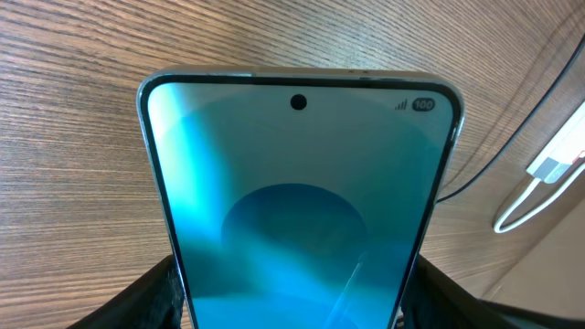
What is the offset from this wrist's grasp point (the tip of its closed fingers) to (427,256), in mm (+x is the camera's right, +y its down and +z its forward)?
(188, 93, 317)

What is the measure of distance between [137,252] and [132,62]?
117mm

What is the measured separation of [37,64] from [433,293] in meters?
0.154

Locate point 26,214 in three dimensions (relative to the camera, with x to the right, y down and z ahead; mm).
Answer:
(-127, 23, 139)

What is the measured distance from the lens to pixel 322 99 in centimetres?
6.0

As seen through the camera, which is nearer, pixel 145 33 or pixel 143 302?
pixel 143 302

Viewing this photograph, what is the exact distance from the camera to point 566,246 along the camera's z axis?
0.649m

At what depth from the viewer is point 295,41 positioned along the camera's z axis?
14.9 cm

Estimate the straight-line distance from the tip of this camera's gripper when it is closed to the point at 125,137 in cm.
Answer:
10.1

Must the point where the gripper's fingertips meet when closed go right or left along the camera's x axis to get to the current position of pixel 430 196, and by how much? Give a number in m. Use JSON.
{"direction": "right", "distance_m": 0.034}

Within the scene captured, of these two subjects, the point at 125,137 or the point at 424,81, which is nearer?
the point at 424,81

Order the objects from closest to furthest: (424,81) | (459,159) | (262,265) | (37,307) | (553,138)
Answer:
(424,81), (262,265), (37,307), (459,159), (553,138)

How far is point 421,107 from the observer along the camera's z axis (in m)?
0.060

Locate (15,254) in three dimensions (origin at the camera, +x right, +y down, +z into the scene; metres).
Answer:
(-0.140, 0.045, 0.148)

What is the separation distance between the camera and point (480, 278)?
0.632 metres

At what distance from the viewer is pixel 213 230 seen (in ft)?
0.249

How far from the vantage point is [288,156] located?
2.60 inches

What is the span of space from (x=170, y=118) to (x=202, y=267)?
0.043 meters

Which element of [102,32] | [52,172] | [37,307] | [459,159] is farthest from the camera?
[459,159]

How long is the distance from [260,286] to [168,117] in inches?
2.13

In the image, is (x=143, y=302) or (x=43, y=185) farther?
(x=43, y=185)

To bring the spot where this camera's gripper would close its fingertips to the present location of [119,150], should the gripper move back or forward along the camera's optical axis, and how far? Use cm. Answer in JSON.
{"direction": "forward", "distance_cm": 4.6}

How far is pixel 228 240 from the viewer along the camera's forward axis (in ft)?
0.255

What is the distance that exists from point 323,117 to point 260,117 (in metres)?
0.013

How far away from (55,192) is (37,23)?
76 mm

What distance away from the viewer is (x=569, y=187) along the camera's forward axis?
1.751 ft

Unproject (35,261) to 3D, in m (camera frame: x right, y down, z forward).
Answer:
(-0.137, 0.051, 0.155)
